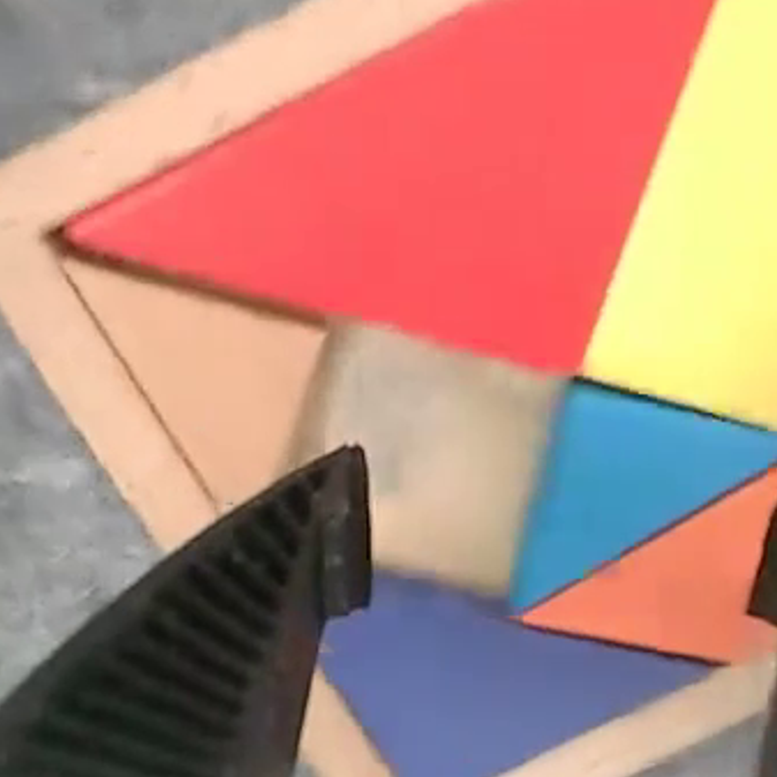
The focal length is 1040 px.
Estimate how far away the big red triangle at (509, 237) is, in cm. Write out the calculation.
Physical size ≈ 5.0 cm
Edges: (405, 41), (578, 367)
Apparent size = √((578 - 405)² + (367 - 41)²) = 369 px
Depth = focal length × physical size / apparent size = 1040 × 5.0 / 369 = 14.1 cm
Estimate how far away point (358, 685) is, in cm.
15.4
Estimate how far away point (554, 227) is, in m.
0.140
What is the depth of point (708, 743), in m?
0.173
